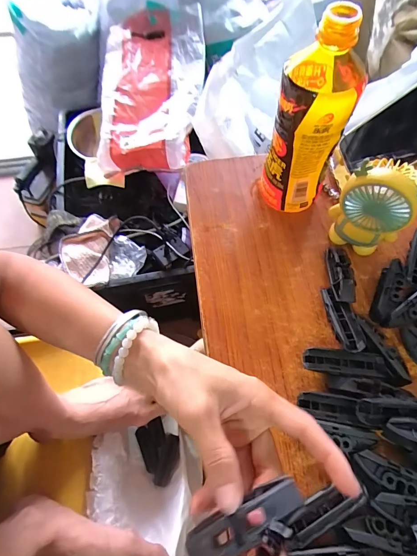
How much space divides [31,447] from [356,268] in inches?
19.77

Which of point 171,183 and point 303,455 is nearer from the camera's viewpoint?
point 303,455

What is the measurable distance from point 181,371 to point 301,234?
23.7cm

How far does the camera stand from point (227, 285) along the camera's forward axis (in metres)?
0.350

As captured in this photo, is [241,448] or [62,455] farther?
[62,455]

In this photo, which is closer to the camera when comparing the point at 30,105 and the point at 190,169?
the point at 190,169

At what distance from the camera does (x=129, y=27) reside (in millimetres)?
883

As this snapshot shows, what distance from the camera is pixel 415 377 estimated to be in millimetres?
307

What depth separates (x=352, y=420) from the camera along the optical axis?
0.909 ft

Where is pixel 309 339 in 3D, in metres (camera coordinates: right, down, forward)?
(0.101, 0.061, 0.324)

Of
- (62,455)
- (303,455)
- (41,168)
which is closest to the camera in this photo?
(303,455)

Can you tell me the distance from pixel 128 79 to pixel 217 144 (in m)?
0.436

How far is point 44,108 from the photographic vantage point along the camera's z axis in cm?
113.5

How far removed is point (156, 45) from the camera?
0.828 m

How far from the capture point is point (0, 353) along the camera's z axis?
258 mm

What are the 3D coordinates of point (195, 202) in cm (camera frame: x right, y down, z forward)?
(-1.6, -9.6, 41.2)

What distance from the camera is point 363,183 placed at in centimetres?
28.9

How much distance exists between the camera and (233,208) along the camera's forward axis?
0.401 m

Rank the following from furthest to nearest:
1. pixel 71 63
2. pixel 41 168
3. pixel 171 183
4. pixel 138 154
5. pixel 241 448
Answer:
pixel 41 168 > pixel 71 63 > pixel 171 183 > pixel 138 154 > pixel 241 448

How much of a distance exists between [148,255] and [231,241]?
0.410m

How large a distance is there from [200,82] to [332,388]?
73.7 centimetres

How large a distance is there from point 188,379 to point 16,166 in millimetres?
1380

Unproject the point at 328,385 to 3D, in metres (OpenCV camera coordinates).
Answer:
(0.109, 0.098, 0.296)
